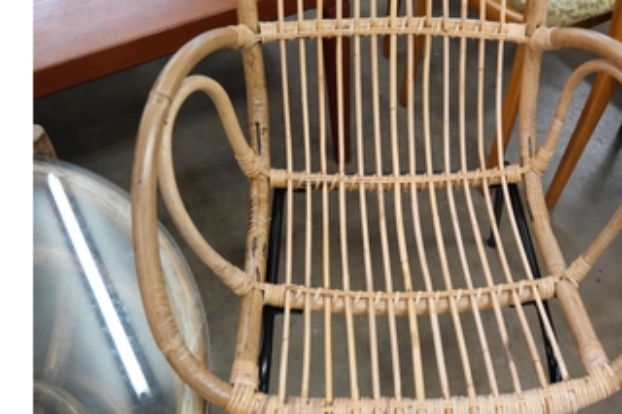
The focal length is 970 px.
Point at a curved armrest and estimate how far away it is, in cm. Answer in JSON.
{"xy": [164, 181], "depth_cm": 106.0}
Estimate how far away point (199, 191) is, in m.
1.746
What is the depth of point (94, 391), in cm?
117.7
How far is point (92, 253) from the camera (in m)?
1.235
